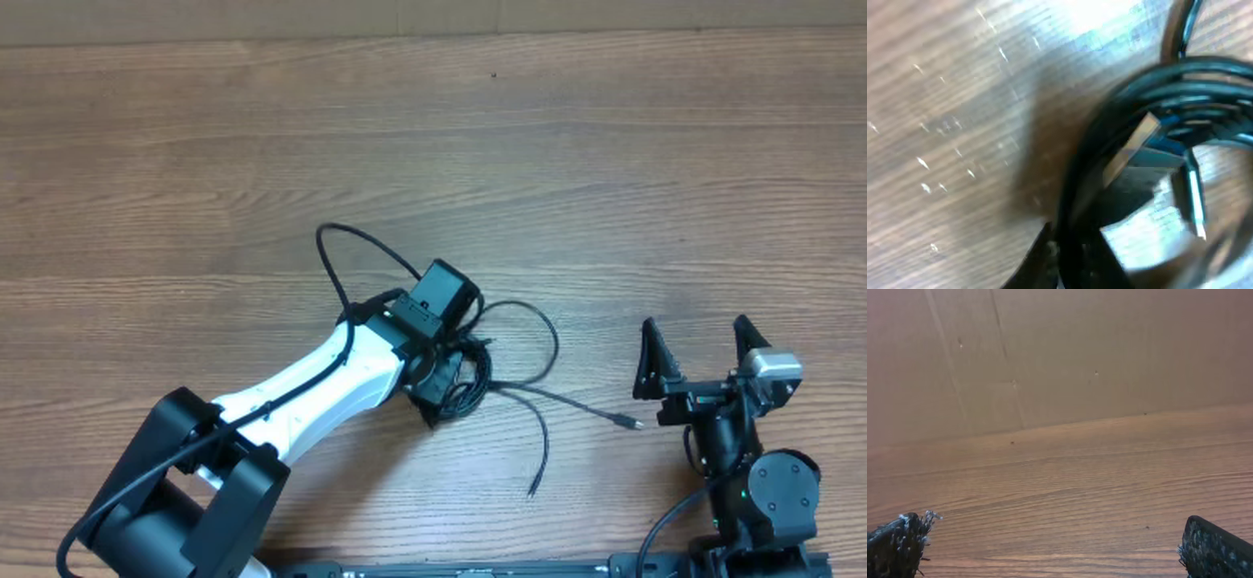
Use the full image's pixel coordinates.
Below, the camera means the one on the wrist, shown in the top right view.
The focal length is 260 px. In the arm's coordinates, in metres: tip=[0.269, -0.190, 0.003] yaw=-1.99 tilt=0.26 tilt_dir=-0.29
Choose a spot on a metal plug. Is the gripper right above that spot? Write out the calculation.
Metal plug: pixel (1191, 197)
Spot straight below the gripper: (1075, 237)
Offset right in the picture ~ 0.045 m
Offset up in the picture ~ 0.012 m
Picture right, in the arm's axes = (cos(yaw), sin(yaw)) = (cos(-1.99), sin(-1.99)) = (-0.407, -0.913)
Picture up, in the arm's axes = (-sin(yaw), cos(yaw)) = (0.913, -0.407)
Move = offset right * picture right + offset up * picture up = 0.045 * (-0.407, -0.913) + 0.012 * (0.913, -0.407) = (-0.007, -0.046) m
New position = tip + move = (0.269, -0.190) + (-0.007, -0.046) = (0.262, -0.236) m
Length of the move = sqrt((-0.007)**2 + (-0.046)**2) = 0.047 m
Lined up (within 0.02 m)? 0.047 >= 0.02, so no
